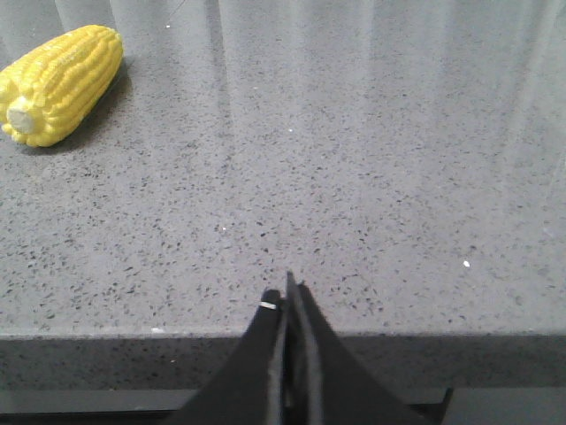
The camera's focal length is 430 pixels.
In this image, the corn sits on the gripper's left.
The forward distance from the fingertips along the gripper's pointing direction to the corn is 17.2 cm.
